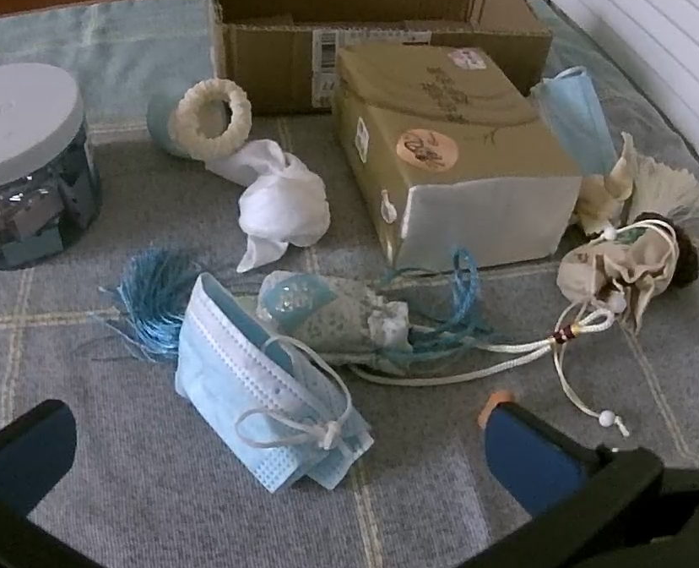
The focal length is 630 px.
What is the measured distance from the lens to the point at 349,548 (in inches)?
8.73

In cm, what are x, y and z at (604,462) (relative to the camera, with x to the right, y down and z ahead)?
(4.3, 3.0, 9.6)

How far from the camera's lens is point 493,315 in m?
0.301

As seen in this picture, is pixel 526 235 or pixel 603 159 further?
pixel 603 159

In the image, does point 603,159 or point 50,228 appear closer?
point 50,228

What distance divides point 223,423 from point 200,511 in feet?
0.118

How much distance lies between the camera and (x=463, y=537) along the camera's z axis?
0.228 metres

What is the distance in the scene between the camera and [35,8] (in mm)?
612

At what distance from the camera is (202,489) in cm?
23.1

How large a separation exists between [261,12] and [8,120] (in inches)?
9.98

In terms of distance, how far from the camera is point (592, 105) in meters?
0.367

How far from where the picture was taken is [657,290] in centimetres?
27.9

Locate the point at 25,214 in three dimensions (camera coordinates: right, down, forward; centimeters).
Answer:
(-15.8, -3.3, 27.9)

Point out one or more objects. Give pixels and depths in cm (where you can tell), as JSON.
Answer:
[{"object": "cream ring", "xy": [214, 113]}, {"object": "open cardboard box", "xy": [374, 12], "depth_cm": 47.6}, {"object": "tissue pack", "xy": [450, 147], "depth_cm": 28.8}, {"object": "folded blue face mask", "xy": [264, 392], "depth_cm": 22.4}, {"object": "white-lidded jar", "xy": [2, 164], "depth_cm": 24.9}, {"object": "cream drawstring pouch", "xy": [615, 274], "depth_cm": 25.9}]

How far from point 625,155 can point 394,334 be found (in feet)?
0.514

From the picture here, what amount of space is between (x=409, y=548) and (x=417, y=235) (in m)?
0.139

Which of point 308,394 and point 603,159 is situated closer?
point 308,394

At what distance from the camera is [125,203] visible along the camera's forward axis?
0.333 metres
